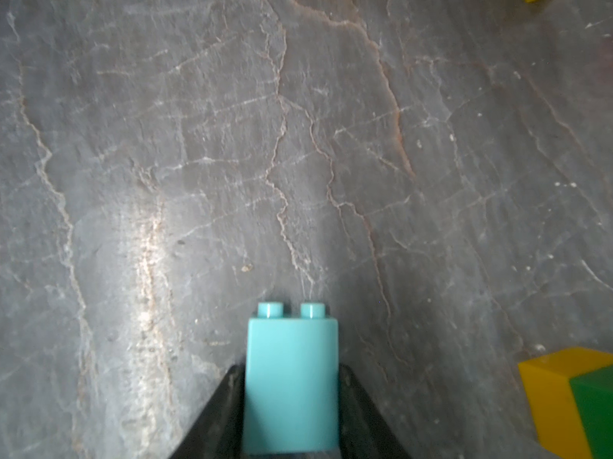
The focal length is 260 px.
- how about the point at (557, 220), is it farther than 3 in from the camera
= Yes.
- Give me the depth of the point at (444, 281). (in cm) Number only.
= 11.9
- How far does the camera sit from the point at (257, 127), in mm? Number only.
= 116
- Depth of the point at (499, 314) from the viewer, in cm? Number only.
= 12.1
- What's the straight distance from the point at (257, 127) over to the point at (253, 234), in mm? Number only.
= 46
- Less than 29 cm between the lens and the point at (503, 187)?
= Yes.
